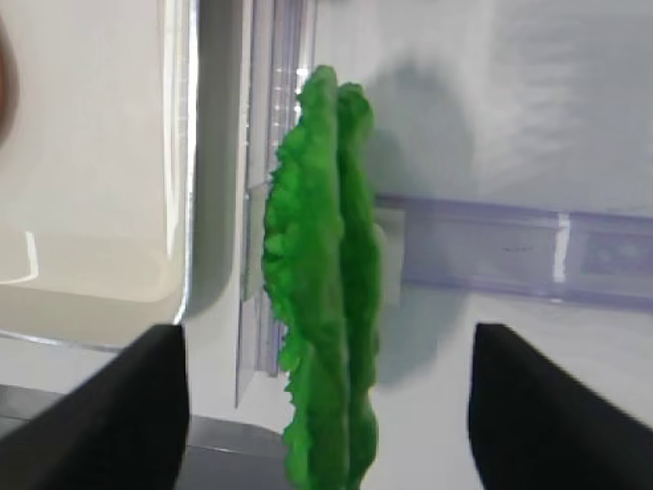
Q1. camera to point (x=33, y=211) distance pls
Measure in m.
A1. about 0.262 m

Q2. What's the depth to point (x=118, y=217), in m?
A2. about 0.257 m

Q3. How far back from the lens is point (x=16, y=50), in m?
A3. about 0.247 m

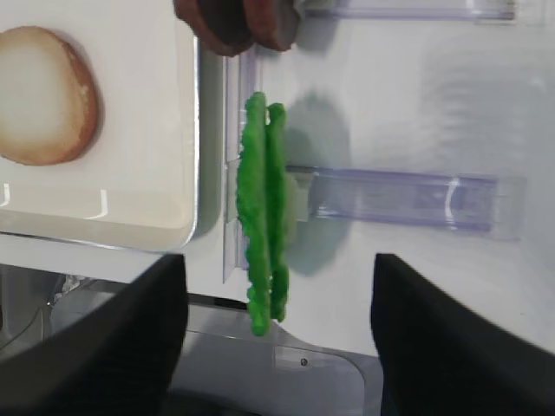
Q4. camera to point (x=184, y=354) distance pls
Measure in m.
A4. about 0.592 m

Q5. What's the depth to point (x=149, y=379), in m?
A5. about 0.093 m

Q6. How far back from the lens is point (x=347, y=300), in m?
A6. about 0.296 m

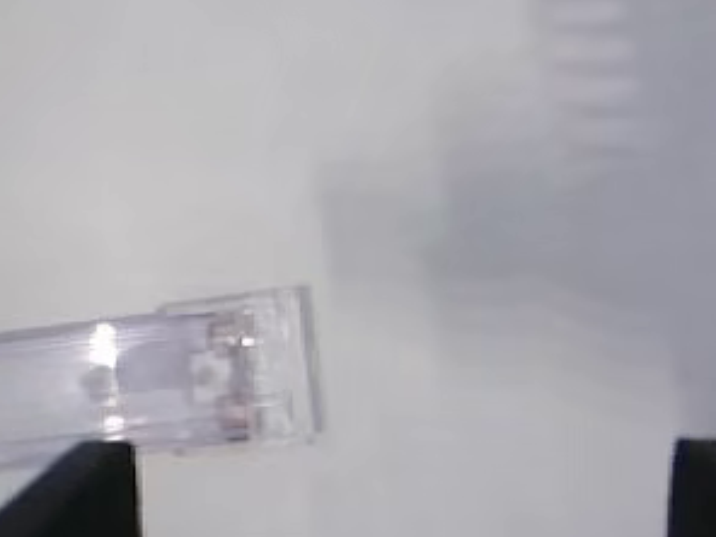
Q7. camera to point (x=199, y=330) distance pls
Measure in m.
A7. about 0.299 m

Q8. What's the depth to point (x=680, y=56), in m?
A8. about 0.287 m

Q9. How far back from the lens is point (x=177, y=226), in m?
A9. about 0.296 m

